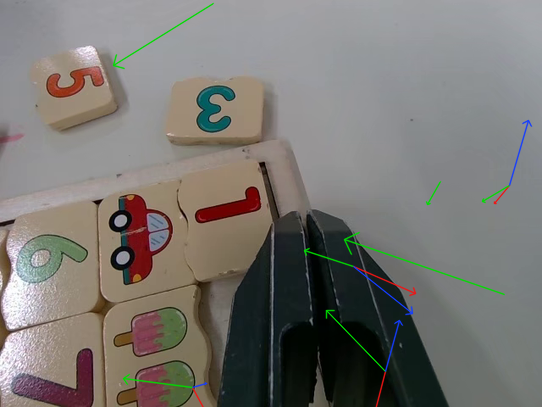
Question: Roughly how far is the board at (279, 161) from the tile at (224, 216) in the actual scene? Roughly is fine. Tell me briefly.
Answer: Around 27 mm, point to point.

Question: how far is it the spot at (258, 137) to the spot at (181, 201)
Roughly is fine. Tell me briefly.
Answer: Estimated: 34 mm.

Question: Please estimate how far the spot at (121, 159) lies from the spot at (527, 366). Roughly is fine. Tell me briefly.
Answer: Straight line: 137 mm.

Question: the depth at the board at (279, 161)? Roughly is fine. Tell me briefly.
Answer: Depth: 111 mm.

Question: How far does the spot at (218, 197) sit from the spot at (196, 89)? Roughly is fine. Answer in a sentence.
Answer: My estimate is 48 mm.

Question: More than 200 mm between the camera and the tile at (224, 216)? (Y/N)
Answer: N

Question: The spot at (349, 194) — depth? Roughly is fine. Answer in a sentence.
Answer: The camera is 108 mm from the spot at (349, 194).

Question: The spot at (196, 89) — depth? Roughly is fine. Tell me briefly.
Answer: Depth: 125 mm.

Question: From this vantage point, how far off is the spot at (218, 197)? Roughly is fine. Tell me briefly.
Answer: Maybe 104 mm.

